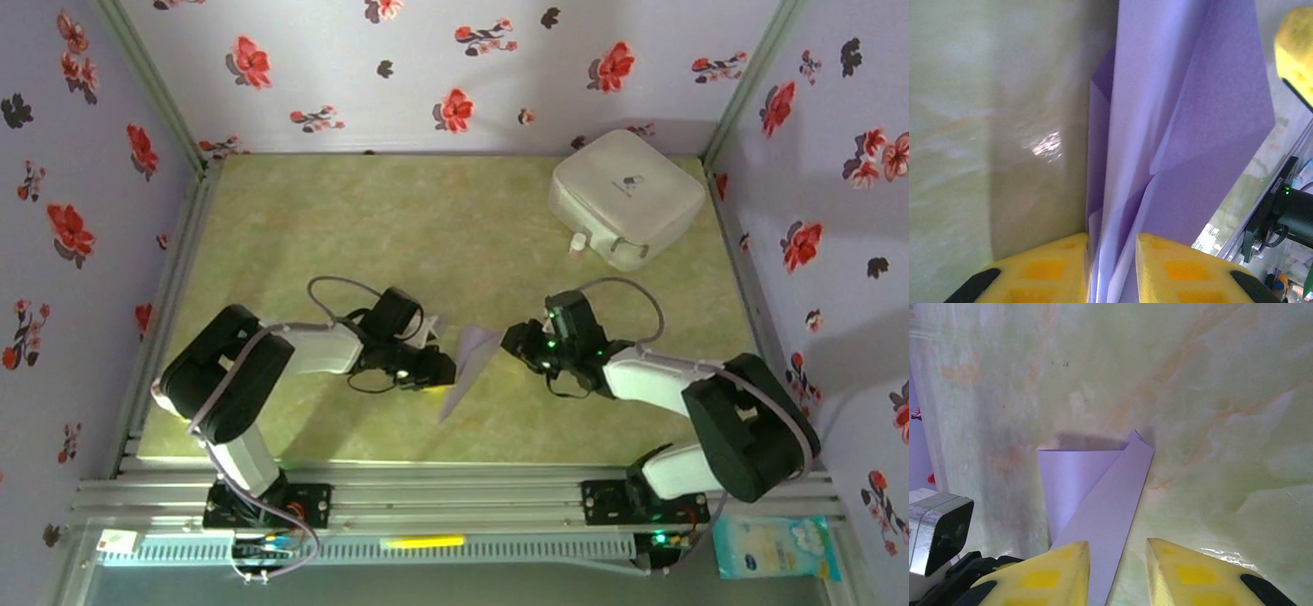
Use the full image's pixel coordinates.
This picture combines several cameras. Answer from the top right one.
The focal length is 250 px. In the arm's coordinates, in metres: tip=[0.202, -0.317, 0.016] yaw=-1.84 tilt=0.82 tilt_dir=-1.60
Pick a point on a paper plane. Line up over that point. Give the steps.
Paper plane: pixel (1180, 126)
Where the gripper would land: (1113, 228)
Offset right in the image: about 0.037 m
Offset up in the image: about 0.034 m
Image right, in the arm's axes = (cos(yaw), sin(yaw)) = (cos(-1.84), sin(-1.84)) = (-0.266, -0.964)
Image up, in the arm's axes = (-sin(yaw), cos(yaw)) = (0.964, -0.266)
Move = offset right * image right + offset up * image up = 0.037 * (-0.266, -0.964) + 0.034 * (0.964, -0.266) = (0.023, -0.045) m
New position = tip + move = (0.202, -0.317) + (0.023, -0.045) = (0.225, -0.362) m
Distance to move = sqrt(0.023^2 + (-0.045)^2) = 0.051 m
Lined up before the move (within 0.02 m)? 0.051 >= 0.02, so no
